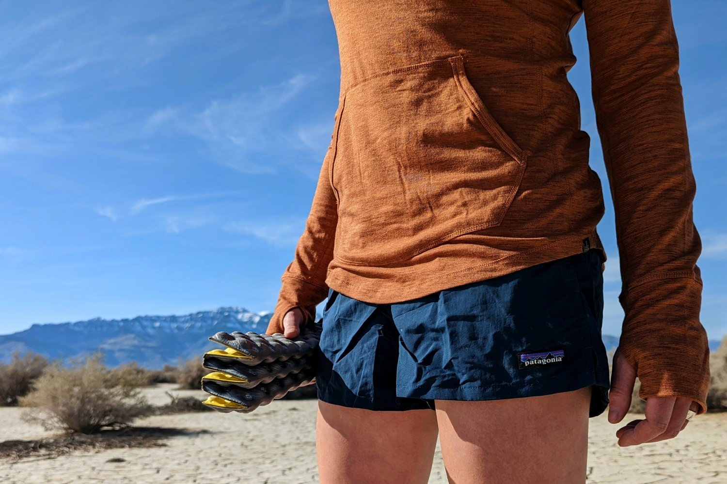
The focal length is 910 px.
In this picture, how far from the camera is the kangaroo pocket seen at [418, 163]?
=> It's roughly 116.6cm from the lens.
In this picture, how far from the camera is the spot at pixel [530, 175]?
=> It's roughly 111.6cm from the lens.
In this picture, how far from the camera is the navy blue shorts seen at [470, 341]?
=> It's roughly 108.4cm from the lens.
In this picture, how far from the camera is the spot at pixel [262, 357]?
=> It's roughly 126.7cm from the lens.
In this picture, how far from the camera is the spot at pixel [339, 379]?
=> It's roughly 124.5cm from the lens.
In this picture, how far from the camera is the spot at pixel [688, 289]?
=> It's roughly 111.1cm from the lens.
